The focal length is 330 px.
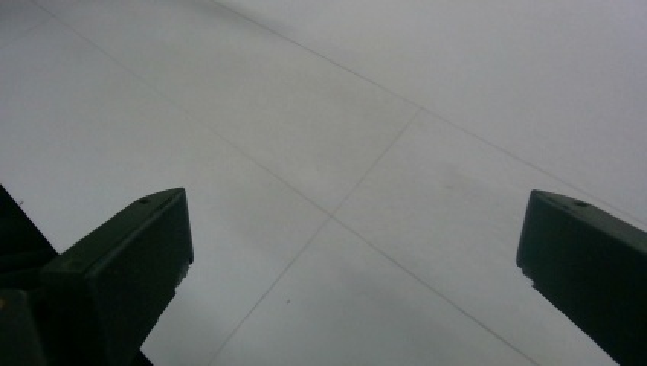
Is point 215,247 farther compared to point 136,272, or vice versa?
point 215,247

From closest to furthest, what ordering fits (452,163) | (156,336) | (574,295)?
(574,295) < (156,336) < (452,163)

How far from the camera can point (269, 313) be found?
0.162 m

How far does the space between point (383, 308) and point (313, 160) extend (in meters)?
0.091

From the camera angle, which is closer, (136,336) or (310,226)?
(136,336)

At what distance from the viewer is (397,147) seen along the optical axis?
19.9cm

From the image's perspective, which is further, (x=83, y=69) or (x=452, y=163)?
(x=83, y=69)

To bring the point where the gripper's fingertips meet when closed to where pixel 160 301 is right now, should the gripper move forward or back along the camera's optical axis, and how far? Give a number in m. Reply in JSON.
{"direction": "back", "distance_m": 0.034}

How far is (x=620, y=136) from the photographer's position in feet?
0.628

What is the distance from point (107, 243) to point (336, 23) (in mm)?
238

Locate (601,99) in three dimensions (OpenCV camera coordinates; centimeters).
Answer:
(17.3, -5.2, 20.3)

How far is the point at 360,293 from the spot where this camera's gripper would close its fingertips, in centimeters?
6.9

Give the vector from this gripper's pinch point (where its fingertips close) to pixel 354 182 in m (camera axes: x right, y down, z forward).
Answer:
(0.010, -0.009, 0.079)

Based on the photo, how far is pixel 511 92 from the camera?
0.693 ft

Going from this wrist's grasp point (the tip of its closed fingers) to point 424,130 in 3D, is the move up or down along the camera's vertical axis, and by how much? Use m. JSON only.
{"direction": "up", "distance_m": 0.041}

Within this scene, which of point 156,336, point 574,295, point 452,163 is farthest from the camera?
point 452,163

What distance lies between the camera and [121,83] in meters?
0.241

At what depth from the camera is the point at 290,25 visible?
25.6cm

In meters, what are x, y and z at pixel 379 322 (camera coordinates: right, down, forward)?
(0.027, 0.066, 0.157)

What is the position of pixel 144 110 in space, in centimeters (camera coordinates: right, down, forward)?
(-12.3, -5.1, 22.8)

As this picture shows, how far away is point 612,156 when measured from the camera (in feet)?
0.609

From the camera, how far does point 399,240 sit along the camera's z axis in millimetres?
174

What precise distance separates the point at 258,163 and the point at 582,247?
0.165 meters

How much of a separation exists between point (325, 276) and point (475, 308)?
7.3 centimetres

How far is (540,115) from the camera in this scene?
0.202 meters

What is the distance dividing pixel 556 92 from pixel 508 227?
10.3 cm

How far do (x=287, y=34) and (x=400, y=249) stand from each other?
18.1 cm
